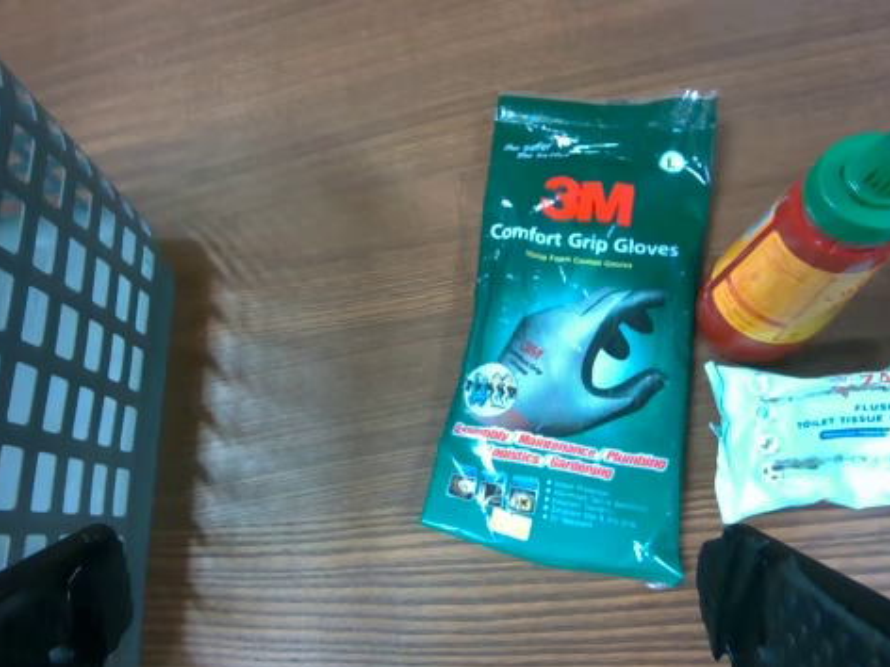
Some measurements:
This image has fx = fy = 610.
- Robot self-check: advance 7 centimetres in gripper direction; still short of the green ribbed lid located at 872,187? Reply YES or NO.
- YES
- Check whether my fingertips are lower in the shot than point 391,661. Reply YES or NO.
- NO
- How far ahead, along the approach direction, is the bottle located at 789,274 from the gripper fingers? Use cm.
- 17.5 centimetres
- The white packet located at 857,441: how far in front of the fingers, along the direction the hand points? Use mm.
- 175 millimetres
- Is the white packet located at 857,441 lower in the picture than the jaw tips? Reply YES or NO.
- NO
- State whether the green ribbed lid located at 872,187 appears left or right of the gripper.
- right
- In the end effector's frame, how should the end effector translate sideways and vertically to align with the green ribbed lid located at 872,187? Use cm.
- 15.7 centimetres right, 2.7 centimetres up
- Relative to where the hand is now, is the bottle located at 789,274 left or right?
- right
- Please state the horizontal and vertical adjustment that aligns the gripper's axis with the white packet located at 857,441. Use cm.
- 21.2 centimetres right, 10.3 centimetres down
